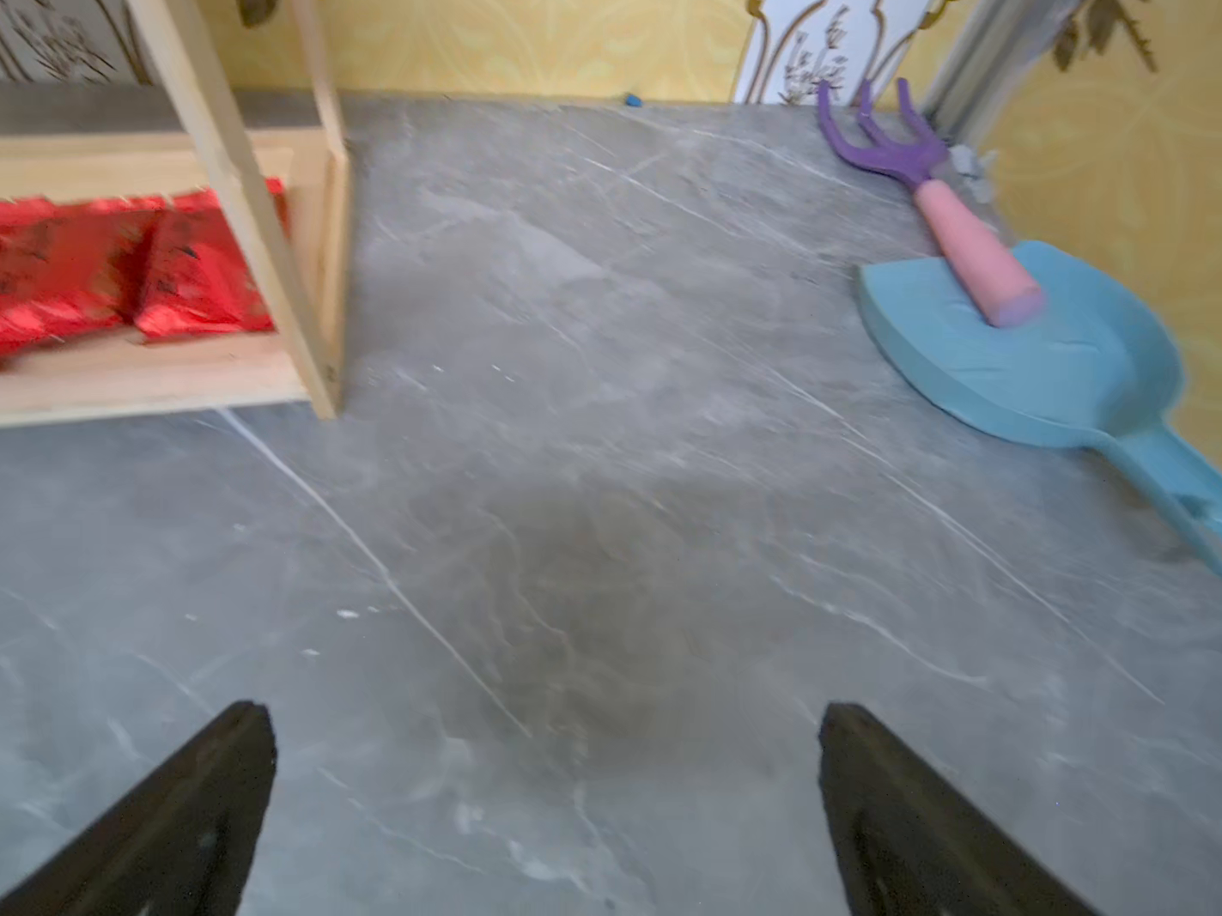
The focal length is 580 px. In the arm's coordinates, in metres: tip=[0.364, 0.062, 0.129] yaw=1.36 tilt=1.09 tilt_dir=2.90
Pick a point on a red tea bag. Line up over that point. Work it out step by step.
Red tea bag: at (201, 295)
Where the gripper would land: (517, 792)
Offset right in the picture ≈ -0.142 m
Offset up in the picture ≈ 0.165 m
Picture right, in the arm's axes = (cos(yaw), sin(yaw)) = (cos(1.36), sin(1.36)) = (0.209, 0.978)
Picture up, in the arm's axes = (-sin(yaw), cos(yaw)) = (-0.978, 0.209)
Move = offset right × picture right + offset up × picture up = -0.142 × (0.209, 0.978) + 0.165 × (-0.978, 0.209) = (-0.191, -0.104) m
Goal = tip + move = (0.364, 0.062) + (-0.191, -0.104) = (0.173, -0.042) m
Distance to move = √((-0.191)² + (-0.104)²) = 0.217 m
Already lined up (within 0.02 m)? 0.217 ≥ 0.02, so no
